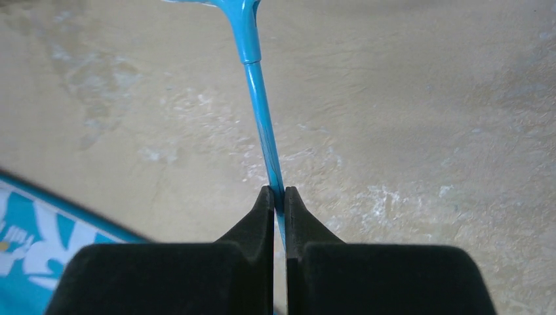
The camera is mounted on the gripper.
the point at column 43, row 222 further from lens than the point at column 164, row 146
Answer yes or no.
Yes
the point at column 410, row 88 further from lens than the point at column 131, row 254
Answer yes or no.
Yes
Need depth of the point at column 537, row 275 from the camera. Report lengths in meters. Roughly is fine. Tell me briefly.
The point at column 537, row 275 sits about 0.23 m away.
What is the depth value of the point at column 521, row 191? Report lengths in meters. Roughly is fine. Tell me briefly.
Depth: 0.22 m.
